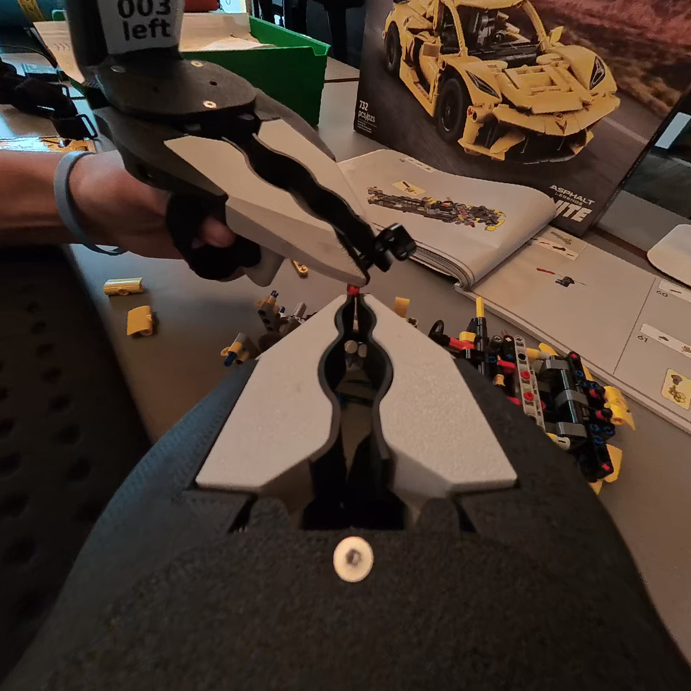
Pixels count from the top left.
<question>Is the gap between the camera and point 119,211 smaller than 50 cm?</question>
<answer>Yes.</answer>
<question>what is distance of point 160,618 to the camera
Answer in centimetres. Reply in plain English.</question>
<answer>The estimated depth of point 160,618 from the camera is 4.7 cm.</answer>
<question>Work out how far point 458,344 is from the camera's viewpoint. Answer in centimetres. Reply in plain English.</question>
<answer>In this image, the depth of point 458,344 is roughly 21.2 cm.</answer>
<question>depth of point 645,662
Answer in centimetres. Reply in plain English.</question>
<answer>The range from the camera to point 645,662 is 4.3 cm.</answer>
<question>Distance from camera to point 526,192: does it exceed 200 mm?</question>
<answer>Yes.</answer>
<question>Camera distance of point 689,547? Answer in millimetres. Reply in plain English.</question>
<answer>Point 689,547 sits 178 mm from the camera.</answer>
